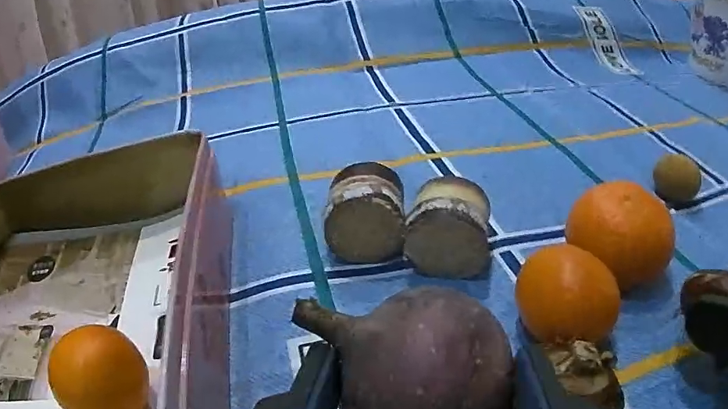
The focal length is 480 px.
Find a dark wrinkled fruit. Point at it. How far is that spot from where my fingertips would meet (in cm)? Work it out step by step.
Where the fingertips would meet: at (421, 358), depth ≈ 13.1 cm
Dark wrinkled fruit: at (428, 362), depth ≈ 10.5 cm
Ahead = object depth − fingertip depth = 10.5 − 13.1 = -2.6 cm
Right of the fingertips ≈ 0.2 cm
Down from the fingertips ≈ -0.6 cm
Distance = √(ahead² + right² + down²) = √((-2.6)² + 0.2² + (-0.6)²) = 2.7 cm
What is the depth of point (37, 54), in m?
0.737
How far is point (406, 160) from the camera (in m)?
0.266
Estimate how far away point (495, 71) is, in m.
0.380
